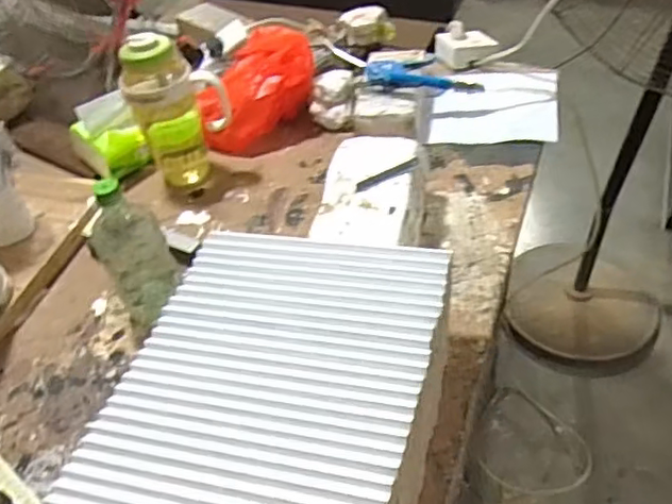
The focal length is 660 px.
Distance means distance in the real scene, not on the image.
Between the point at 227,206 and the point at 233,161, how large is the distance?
0.310 feet

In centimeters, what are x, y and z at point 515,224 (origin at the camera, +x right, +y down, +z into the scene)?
(23.2, -3.5, 85.8)

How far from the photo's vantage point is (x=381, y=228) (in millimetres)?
759

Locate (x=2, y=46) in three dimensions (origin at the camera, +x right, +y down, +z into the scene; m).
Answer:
(-0.516, -0.319, 1.026)

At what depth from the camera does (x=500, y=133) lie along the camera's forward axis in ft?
3.30

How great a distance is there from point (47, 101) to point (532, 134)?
79.1 centimetres

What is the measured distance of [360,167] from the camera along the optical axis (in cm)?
81.9

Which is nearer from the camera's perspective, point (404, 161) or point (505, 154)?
point (404, 161)

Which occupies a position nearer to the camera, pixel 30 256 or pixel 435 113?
pixel 30 256

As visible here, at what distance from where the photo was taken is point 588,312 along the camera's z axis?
159.0 cm

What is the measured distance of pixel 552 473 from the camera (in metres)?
1.38

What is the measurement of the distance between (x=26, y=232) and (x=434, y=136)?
0.60 m

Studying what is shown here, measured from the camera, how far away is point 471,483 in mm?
1391

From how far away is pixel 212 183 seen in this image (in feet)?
3.26

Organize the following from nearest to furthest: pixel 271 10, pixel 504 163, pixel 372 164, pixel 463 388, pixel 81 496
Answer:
1. pixel 81 496
2. pixel 463 388
3. pixel 372 164
4. pixel 504 163
5. pixel 271 10

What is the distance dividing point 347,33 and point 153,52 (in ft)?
1.29

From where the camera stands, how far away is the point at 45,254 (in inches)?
34.19

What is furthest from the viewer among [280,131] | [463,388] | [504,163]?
[280,131]

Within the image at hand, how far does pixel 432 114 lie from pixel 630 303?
2.759 feet

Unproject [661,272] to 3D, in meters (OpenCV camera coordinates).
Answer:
(0.866, 0.055, 1.760)

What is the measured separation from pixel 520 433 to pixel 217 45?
101.7cm

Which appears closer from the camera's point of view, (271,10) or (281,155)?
(281,155)

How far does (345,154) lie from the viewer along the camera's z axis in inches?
33.04
